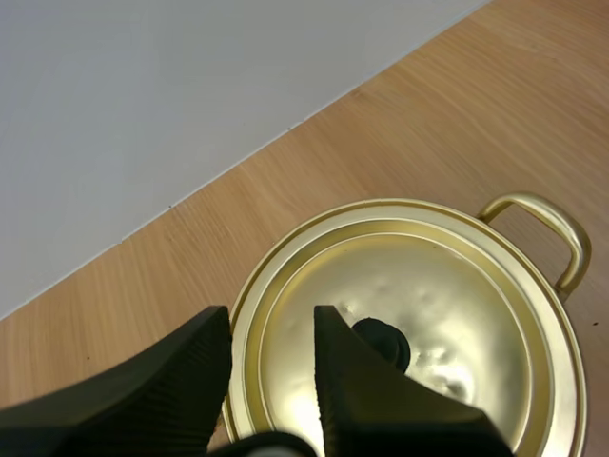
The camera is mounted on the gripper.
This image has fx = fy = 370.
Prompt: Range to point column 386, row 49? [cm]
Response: 34.3cm

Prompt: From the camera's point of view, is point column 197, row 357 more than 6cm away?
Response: yes

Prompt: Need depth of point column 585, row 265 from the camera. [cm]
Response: 16.0cm

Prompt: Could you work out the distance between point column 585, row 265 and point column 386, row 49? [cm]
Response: 26.3cm

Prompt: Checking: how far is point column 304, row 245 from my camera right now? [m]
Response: 0.219m

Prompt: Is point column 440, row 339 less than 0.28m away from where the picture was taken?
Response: yes

